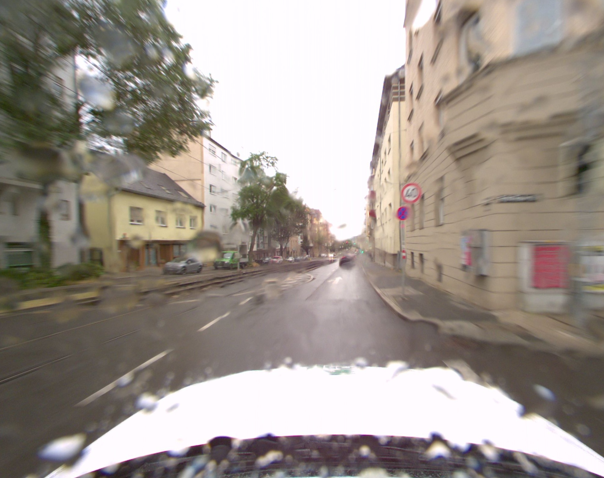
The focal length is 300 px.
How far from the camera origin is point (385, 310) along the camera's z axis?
7393 millimetres

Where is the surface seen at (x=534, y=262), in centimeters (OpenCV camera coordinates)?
(484, 47, 577)

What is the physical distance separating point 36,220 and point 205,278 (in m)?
10.6

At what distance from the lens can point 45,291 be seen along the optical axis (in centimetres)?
1561

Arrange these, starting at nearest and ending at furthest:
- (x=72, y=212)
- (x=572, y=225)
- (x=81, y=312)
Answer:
1. (x=572, y=225)
2. (x=81, y=312)
3. (x=72, y=212)

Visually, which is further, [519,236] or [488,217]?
[488,217]

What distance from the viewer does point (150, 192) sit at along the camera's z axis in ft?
98.2

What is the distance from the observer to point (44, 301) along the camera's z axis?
10.9 metres

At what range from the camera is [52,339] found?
586 centimetres

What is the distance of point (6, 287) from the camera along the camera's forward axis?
48.4 ft

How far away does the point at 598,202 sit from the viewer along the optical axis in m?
5.88

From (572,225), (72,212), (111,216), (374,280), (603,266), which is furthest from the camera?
(111,216)

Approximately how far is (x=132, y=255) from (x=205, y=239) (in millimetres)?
11508

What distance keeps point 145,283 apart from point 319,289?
10036mm

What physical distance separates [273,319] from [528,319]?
5.28 meters

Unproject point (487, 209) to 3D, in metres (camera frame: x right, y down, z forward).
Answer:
(4.31, -0.66, 6.58)

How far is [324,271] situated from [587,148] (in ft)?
69.3

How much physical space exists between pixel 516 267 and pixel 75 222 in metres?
26.5

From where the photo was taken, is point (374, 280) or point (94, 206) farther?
point (94, 206)

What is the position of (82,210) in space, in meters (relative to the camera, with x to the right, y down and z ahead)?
(-13.57, -1.71, 19.96)

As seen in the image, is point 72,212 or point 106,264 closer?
point 72,212

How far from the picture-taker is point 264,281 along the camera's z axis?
1629 cm

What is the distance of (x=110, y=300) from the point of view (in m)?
11.7
